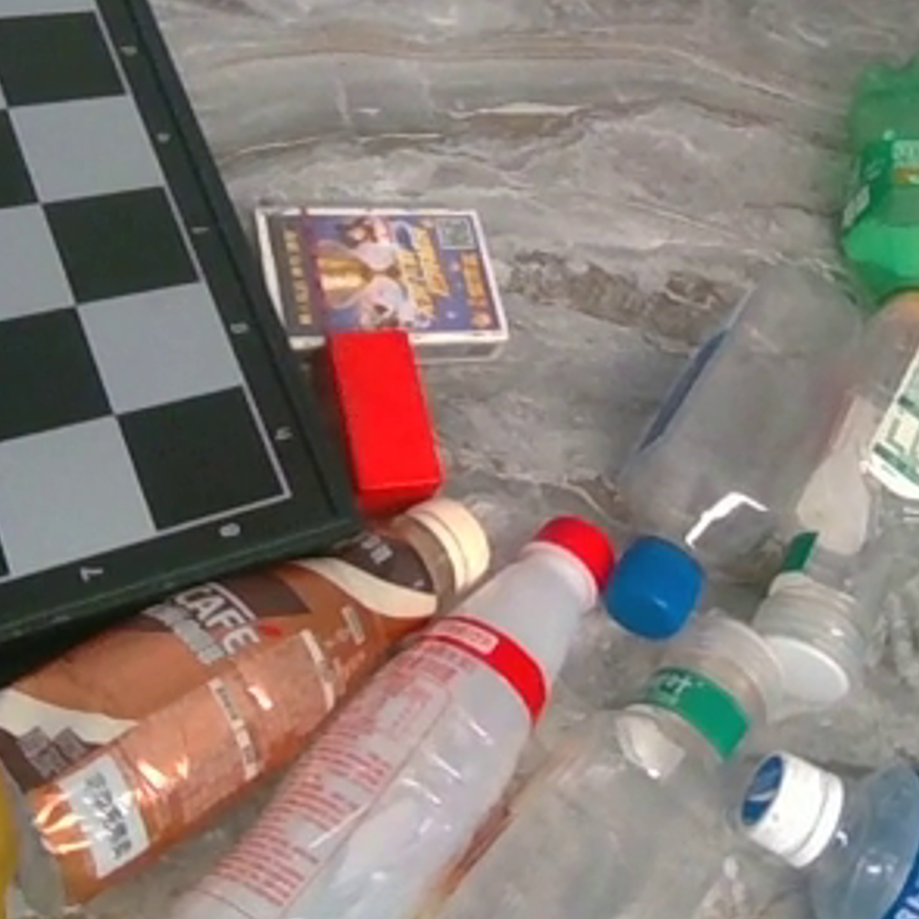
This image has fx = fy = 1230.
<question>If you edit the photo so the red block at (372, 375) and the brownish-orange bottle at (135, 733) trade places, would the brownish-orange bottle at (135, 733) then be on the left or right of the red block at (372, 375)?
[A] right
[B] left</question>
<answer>A</answer>
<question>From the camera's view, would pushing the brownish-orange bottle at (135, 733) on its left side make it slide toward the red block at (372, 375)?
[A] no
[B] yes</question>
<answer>B</answer>
